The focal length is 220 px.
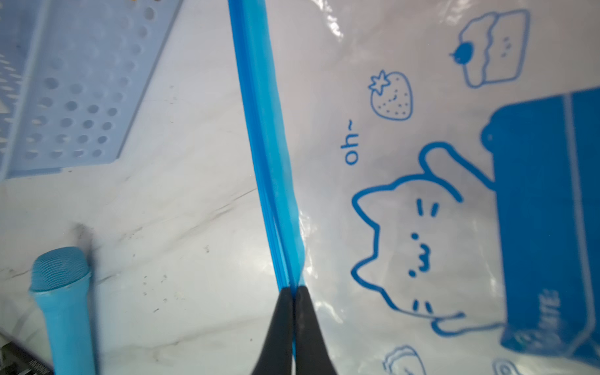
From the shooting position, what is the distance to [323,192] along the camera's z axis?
0.163m

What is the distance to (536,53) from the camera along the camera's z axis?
4.62 inches

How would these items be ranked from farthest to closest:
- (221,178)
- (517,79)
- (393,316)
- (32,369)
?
(32,369)
(221,178)
(393,316)
(517,79)

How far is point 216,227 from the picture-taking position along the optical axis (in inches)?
7.78

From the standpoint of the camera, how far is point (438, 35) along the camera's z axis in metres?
0.129

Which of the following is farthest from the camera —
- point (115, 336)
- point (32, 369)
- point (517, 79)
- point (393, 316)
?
point (32, 369)

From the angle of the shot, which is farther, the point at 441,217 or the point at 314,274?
the point at 314,274

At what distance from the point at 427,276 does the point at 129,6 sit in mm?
277

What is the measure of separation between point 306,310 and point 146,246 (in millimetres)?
224

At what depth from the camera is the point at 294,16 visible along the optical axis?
152mm

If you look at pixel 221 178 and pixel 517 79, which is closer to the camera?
pixel 517 79

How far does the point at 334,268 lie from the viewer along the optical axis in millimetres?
169

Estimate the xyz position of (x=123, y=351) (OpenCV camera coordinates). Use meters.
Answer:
(-0.211, 0.182, 0.265)

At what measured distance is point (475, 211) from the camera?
136mm

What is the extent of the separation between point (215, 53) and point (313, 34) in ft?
0.273

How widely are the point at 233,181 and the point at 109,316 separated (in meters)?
0.245

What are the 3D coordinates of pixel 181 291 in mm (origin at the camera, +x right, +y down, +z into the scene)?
(-119, 97, 222)

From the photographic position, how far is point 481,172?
132 millimetres

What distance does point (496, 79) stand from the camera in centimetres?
12.4

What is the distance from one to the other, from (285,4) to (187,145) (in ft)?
0.440

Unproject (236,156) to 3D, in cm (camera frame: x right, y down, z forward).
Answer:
(-5.3, -2.4, 18.1)

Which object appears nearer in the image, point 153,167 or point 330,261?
point 330,261

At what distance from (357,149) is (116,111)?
218 millimetres
